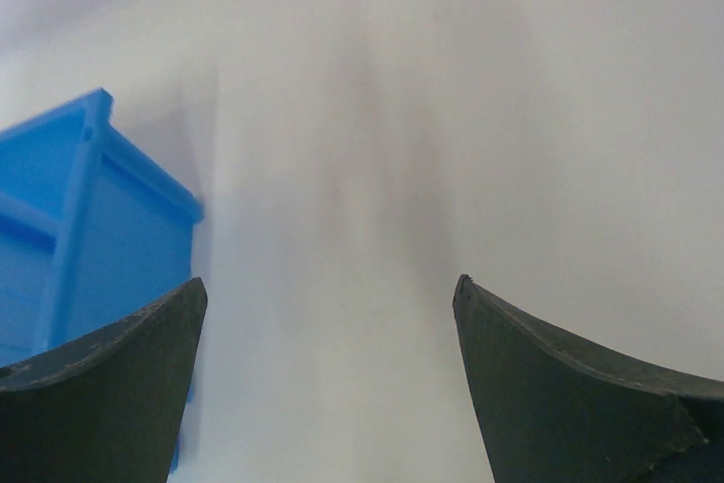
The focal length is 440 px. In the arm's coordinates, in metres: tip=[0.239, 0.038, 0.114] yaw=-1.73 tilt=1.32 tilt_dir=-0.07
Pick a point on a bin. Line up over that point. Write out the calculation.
Bin: pixel (25, 231)
Going straight down, the gripper lands at: (400, 346)
Offset right in the image ~ -0.288 m
Offset up in the image ~ 0.102 m
Image right, in the arm's axes = (cos(yaw), sin(yaw)) = (cos(-1.73), sin(-1.73)) = (-0.159, -0.987)
Image up, in the arm's axes = (-sin(yaw), cos(yaw)) = (0.987, -0.159)
Move = offset right * image right + offset up * image up = -0.288 * (-0.159, -0.987) + 0.102 * (0.987, -0.159) = (0.146, 0.268) m
Target = tip + move = (0.239, 0.038) + (0.146, 0.268) = (0.385, 0.306) m
Length of the move = sqrt(0.146**2 + 0.268**2) = 0.305 m
Lined up before moving (within 0.02 m)? 0.305 >= 0.02, so no
